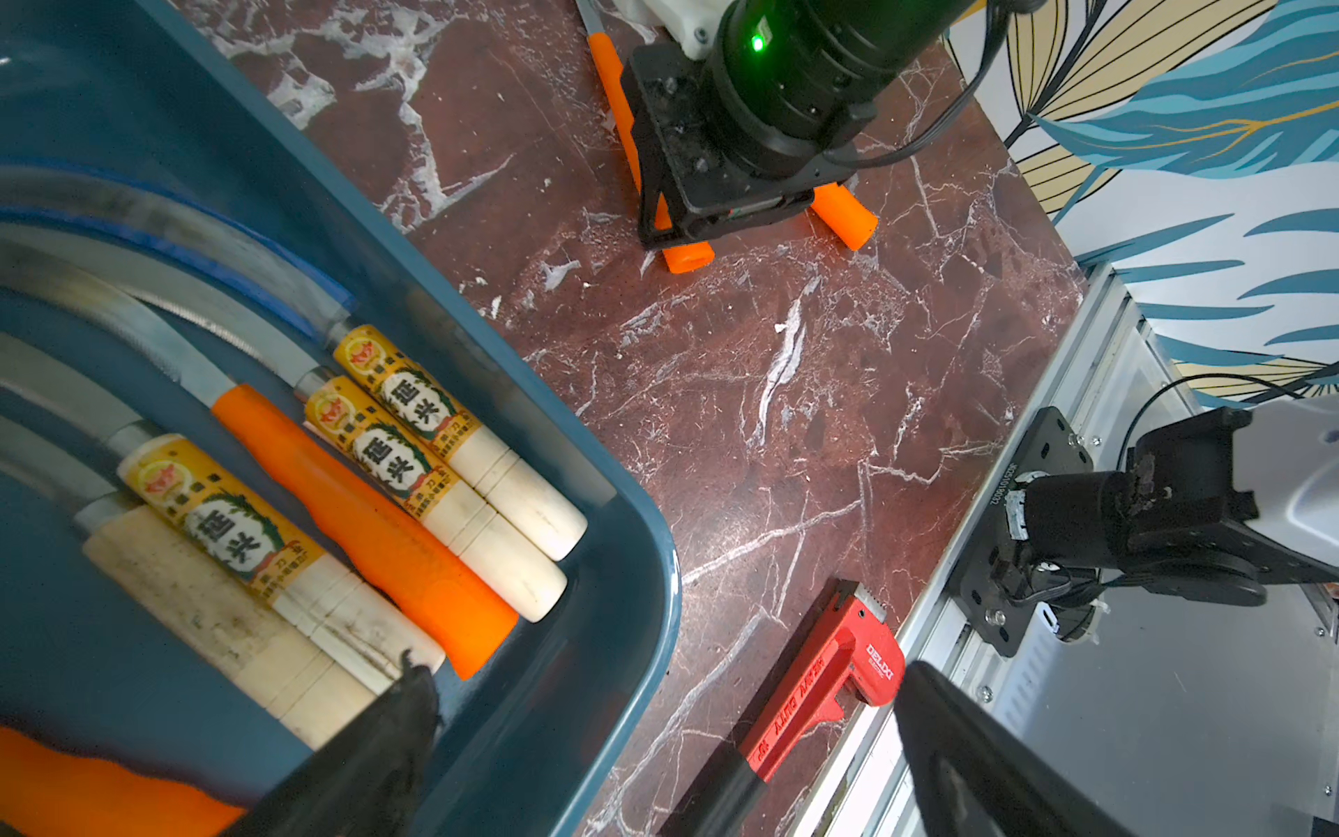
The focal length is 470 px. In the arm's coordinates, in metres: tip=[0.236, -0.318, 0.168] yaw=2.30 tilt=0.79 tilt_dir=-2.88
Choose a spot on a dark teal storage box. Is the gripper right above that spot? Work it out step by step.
Dark teal storage box: pixel (123, 97)
Going straight down, the gripper lands at: (553, 599)
Error right in the image ≈ -0.178 m
Error up in the image ≈ 0.190 m
Image right, in the arm's axes = (cos(yaw), sin(yaw)) = (cos(2.30), sin(2.30)) = (-0.666, 0.746)
Image up, in the arm's axes = (-sin(yaw), cos(yaw)) = (-0.746, -0.666)
Move = error right * image right + error up * image up = -0.178 * (-0.666, 0.746) + 0.190 * (-0.746, -0.666) = (-0.023, -0.259) m
Goal = tip + move = (0.236, -0.318) + (-0.023, -0.259) = (0.213, -0.577) m
Length of the move = sqrt((-0.023)^2 + (-0.259)^2) = 0.260 m
Lined up (within 0.02 m)? 0.260 >= 0.02, so no
